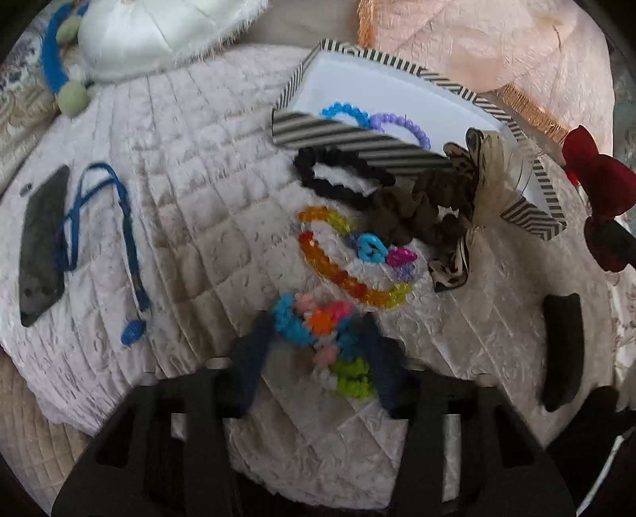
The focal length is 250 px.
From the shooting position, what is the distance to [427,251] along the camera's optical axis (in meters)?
0.159

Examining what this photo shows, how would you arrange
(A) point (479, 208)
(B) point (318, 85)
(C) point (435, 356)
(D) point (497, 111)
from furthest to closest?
(D) point (497, 111)
(B) point (318, 85)
(C) point (435, 356)
(A) point (479, 208)

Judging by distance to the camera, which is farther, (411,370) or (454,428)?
(454,428)

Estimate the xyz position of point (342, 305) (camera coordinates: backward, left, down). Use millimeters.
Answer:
(-131, -15, 24)

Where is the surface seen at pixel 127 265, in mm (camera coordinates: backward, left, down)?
(-124, 120, 3)

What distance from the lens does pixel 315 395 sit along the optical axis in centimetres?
11.5

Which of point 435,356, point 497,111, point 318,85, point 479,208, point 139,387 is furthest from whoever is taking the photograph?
point 497,111

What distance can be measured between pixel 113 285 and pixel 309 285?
128 millimetres

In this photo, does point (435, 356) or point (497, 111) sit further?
point (497, 111)

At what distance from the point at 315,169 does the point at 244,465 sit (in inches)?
8.00

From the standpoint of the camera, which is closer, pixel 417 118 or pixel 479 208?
pixel 479 208

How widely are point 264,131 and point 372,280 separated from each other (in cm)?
15.8

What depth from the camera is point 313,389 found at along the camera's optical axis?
11.6cm

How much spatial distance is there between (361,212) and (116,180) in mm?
178

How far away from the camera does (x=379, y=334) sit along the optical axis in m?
0.101

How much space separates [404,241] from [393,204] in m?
0.025

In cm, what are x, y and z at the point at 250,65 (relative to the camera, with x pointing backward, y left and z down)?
(-25.1, 8.9, -26.9)

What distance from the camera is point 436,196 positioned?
126mm

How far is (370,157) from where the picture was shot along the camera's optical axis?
173 millimetres

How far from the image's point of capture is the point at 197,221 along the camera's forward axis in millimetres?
146

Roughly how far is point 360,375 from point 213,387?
7.6cm

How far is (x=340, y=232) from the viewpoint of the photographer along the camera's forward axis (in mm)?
153

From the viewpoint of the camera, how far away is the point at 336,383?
11.3 centimetres
